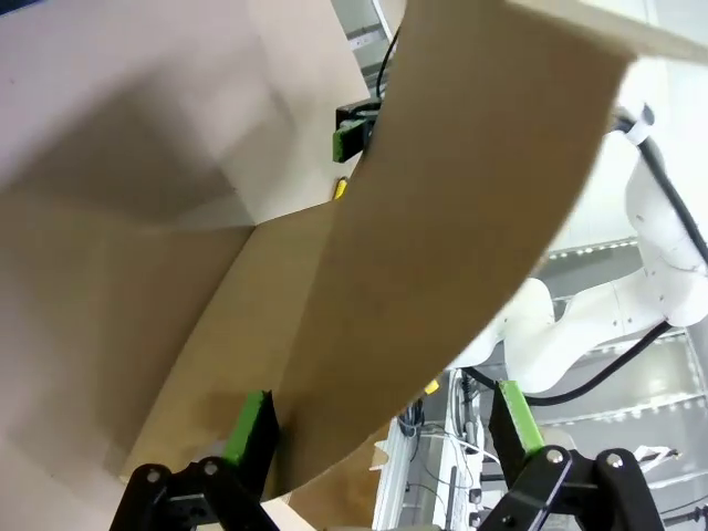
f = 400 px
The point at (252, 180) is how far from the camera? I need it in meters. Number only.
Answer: 0.351
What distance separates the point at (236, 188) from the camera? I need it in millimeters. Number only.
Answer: 330
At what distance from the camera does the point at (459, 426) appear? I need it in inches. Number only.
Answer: 42.4
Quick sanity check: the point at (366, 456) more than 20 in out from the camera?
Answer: No
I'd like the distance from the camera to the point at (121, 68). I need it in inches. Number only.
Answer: 8.7
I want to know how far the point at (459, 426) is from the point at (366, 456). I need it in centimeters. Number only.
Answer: 85.3
